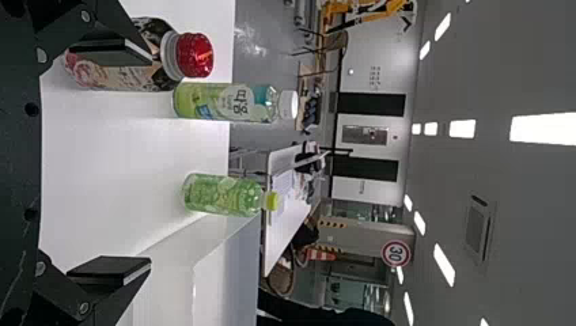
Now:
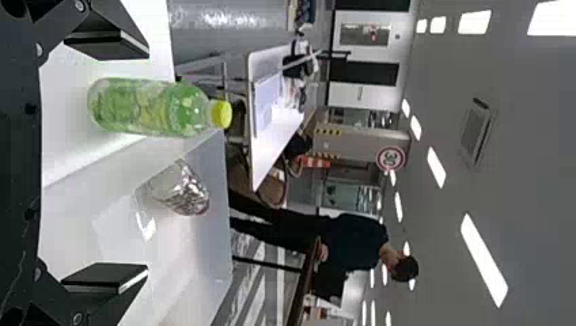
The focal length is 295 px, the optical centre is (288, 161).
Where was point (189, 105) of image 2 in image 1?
[253, 194]
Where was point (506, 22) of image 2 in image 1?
[489, 130]
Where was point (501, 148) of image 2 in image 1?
[506, 246]
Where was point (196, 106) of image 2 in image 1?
[256, 195]
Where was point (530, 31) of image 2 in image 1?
[512, 138]
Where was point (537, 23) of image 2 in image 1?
[516, 132]
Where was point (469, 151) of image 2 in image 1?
[475, 248]
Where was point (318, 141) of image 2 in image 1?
[322, 234]
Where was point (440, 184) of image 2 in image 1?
[450, 283]
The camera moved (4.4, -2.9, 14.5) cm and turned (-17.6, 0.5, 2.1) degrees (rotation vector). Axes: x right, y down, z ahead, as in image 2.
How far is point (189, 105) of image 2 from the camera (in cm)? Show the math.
Match in image 1: (253, 194)
Lens distortion: small
With the camera's turn undone = (253, 194) rotated by (17.6, -0.5, -2.1) degrees = (249, 104)
Disparity in x = 249 - 189 = 60 px
Pixels from centre = 249 - 288 = -39 px
Depth = (focal length * move right - pixels from centre * move ahead) / disparity = (295 * 4.4 - (-39) * 14.5) / 60 = (1298 - (-565.5)) / 60 = 1863.5 / 60 = 31.1 cm
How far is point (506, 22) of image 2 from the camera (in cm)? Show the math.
Match in image 1: (489, 130)
Lens distortion: small
With the camera's turn undone = (489, 130) rotated by (17.6, -0.5, -2.1) degrees = (500, 24)
Disparity in x = 500 - 506 = -6 px, too small to triangulate
Estimated depth ≈ 344.2 cm
